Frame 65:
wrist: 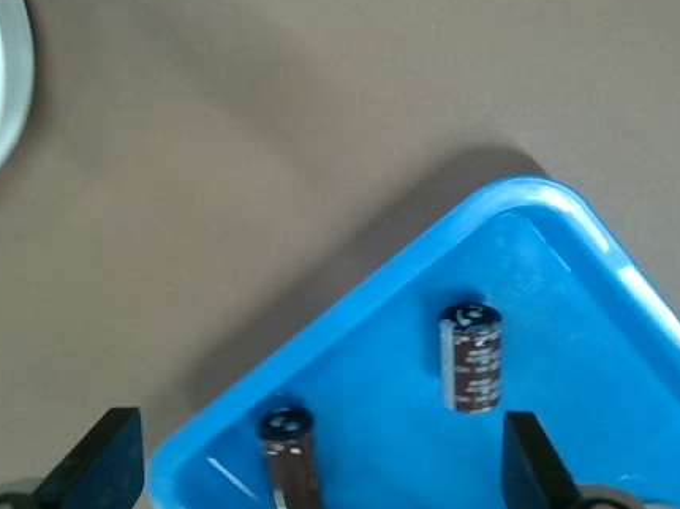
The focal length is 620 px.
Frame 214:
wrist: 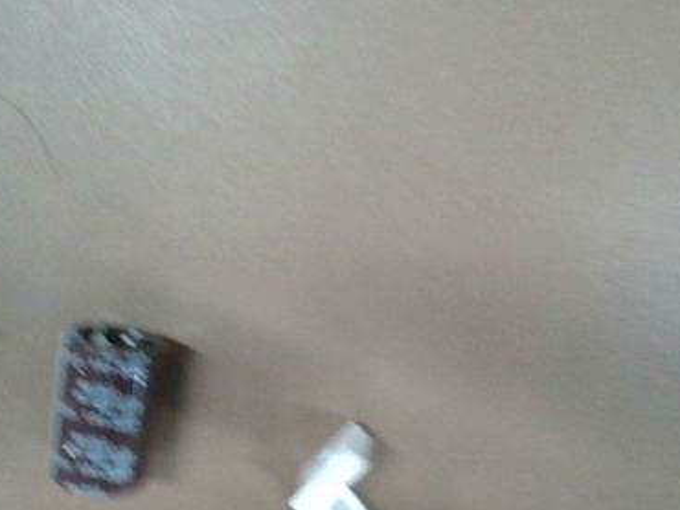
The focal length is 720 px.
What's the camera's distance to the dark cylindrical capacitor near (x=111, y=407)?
The dark cylindrical capacitor near (x=111, y=407) sits about 20.4 centimetres away.

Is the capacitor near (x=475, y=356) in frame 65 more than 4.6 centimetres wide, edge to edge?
no

